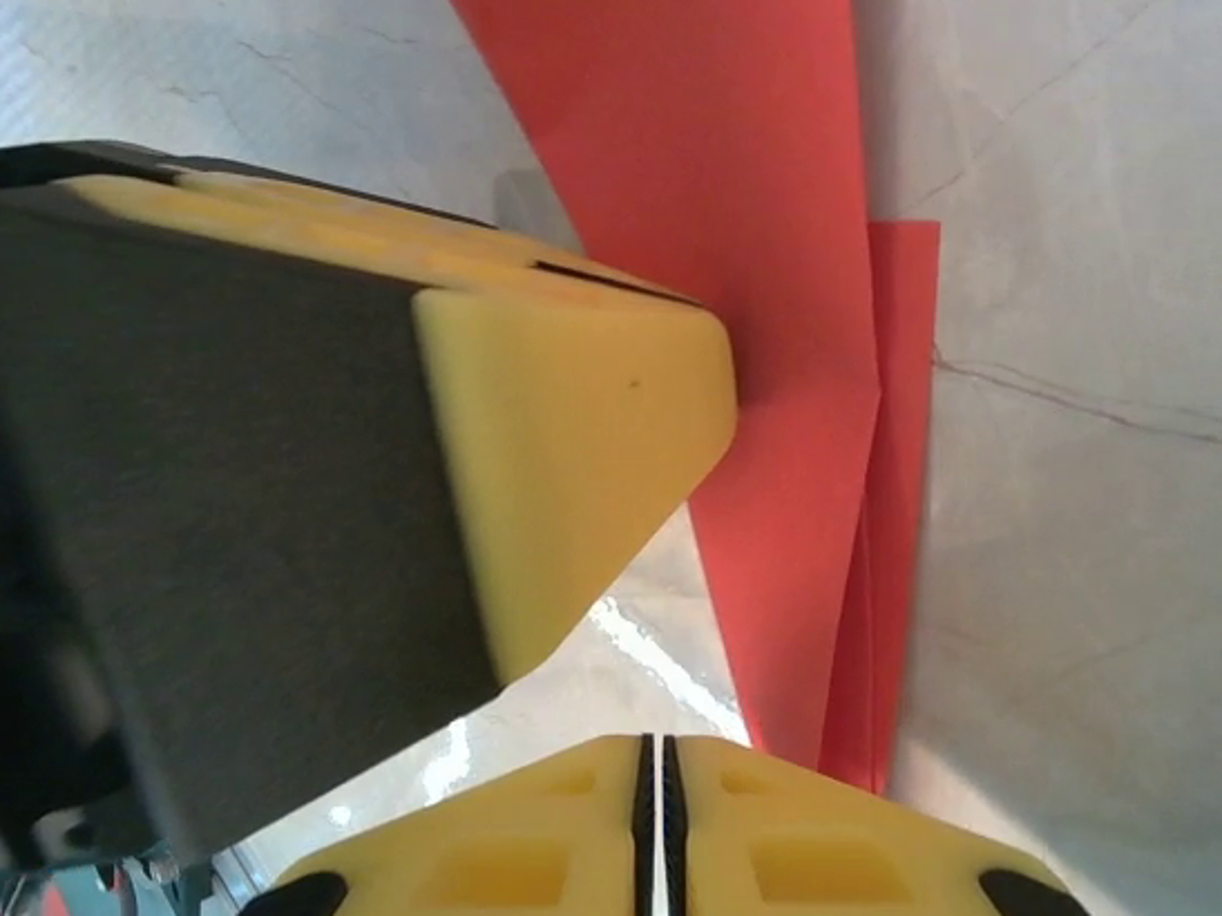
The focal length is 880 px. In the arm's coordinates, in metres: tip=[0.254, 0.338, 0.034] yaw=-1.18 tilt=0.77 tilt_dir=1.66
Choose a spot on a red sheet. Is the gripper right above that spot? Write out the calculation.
Red sheet: pixel (666, 48)
Where the gripper would land: (781, 695)
Error right in the picture ≈ -0.016 m
Error up in the picture ≈ 0.076 m
Picture right, in the arm's axes = (cos(yaw), sin(yaw)) = (cos(-1.18), sin(-1.18)) = (0.381, -0.925)
Picture up, in the arm's axes = (-sin(yaw), cos(yaw)) = (0.925, 0.381)
Move = error right × picture right + error up × picture up = -0.016 × (0.381, -0.925) + 0.076 × (0.925, 0.381) = (0.064, 0.044) m
Goal = tip + move = (0.254, 0.338) + (0.064, 0.044) = (0.318, 0.382) m
Length of the move = √(0.064² + 0.044²) = 0.078 m
Lined up (within 0.02 m)? 0.078 ≥ 0.02, so no
